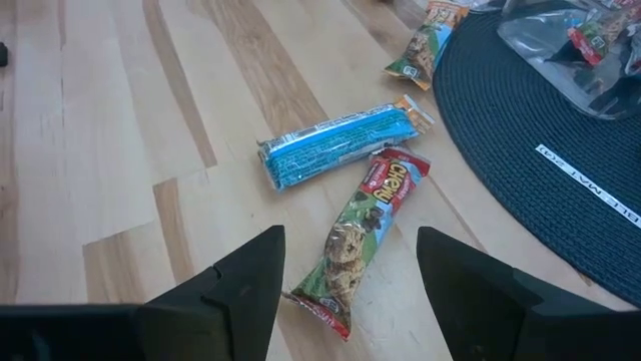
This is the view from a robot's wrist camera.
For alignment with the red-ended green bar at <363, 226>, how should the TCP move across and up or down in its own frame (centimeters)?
Move the gripper 1.3 cm to the right and 3.4 cm down.

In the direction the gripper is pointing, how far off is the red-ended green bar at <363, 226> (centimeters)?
7.1 cm from the fingertips.

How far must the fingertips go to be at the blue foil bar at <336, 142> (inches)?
The gap is 4.8 in.

